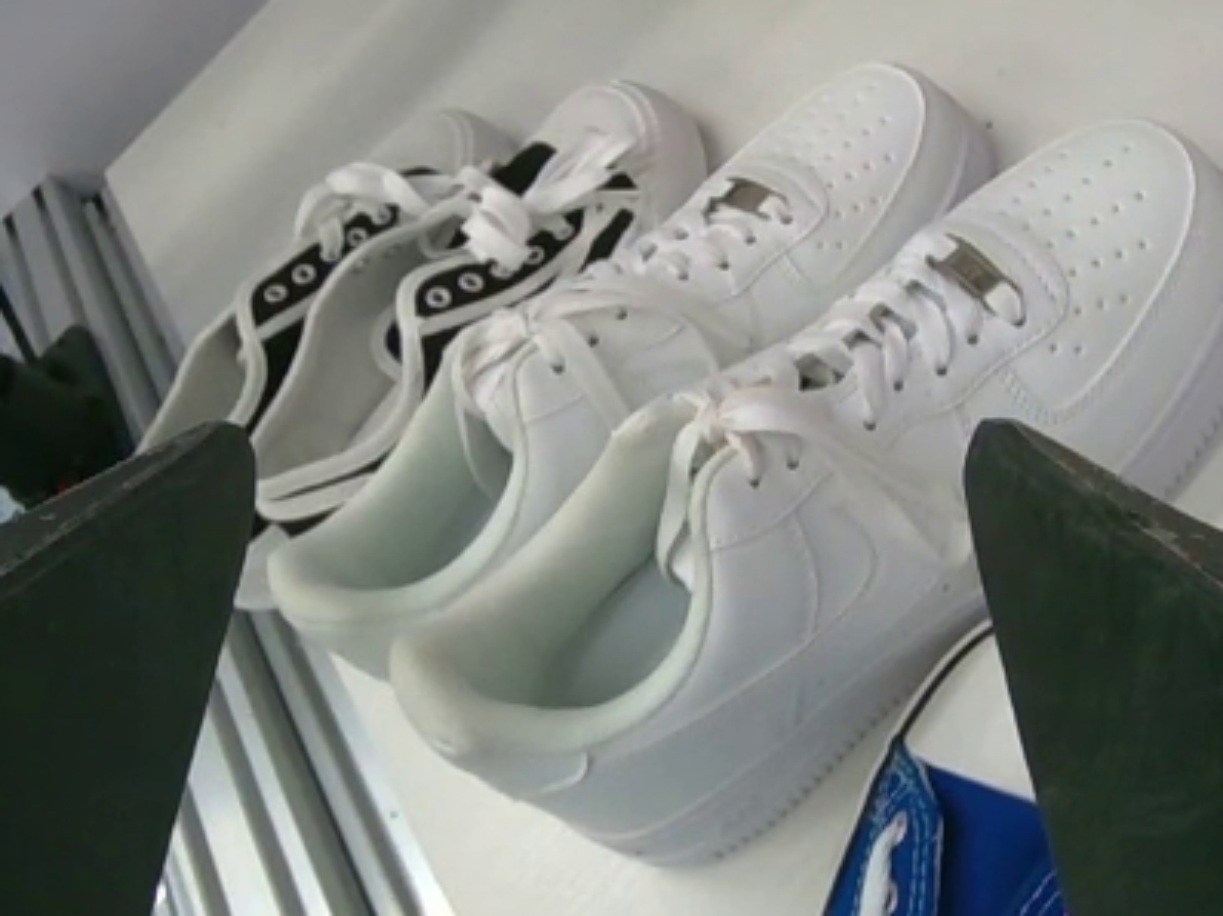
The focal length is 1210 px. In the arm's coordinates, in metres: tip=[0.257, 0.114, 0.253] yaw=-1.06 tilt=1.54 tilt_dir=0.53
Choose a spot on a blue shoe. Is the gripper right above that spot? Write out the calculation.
Blue shoe: pixel (947, 914)
Where the gripper would land: (1063, 853)
Offset right in the picture ≈ -0.021 m
Offset up in the picture ≈ -0.019 m
Picture right, in the arm's axes = (cos(yaw), sin(yaw)) = (cos(-1.06), sin(-1.06)) = (0.489, -0.872)
Picture up, in the arm's axes = (-sin(yaw), cos(yaw)) = (0.872, 0.489)
Move = offset right × picture right + offset up × picture up = -0.021 × (0.489, -0.872) + (-0.019) × (0.872, 0.489) = (-0.027, 0.009) m
Goal = tip + move = (0.257, 0.114) + (-0.027, 0.009) = (0.230, 0.123) m
Distance to move = √((-0.027)² + 0.009²) = 0.028 m
Lined up (within 0.02 m)? 0.028 ≥ 0.02, so no
